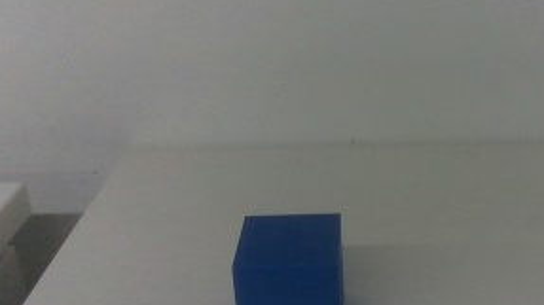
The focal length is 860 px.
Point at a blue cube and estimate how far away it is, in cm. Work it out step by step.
Location: (289, 249)
Edges: (234, 285), (342, 281)
Apparent span = sqrt((342 - 234)^2 + (285 - 281)^2) = 108 px
Actual span: about 5.1 cm
Depth = focal length * actual span / apparent span = 860 * 5.1 / 108 = 40.6 cm
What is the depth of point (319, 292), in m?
0.409
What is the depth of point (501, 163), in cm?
61.1
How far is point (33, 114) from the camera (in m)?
0.641
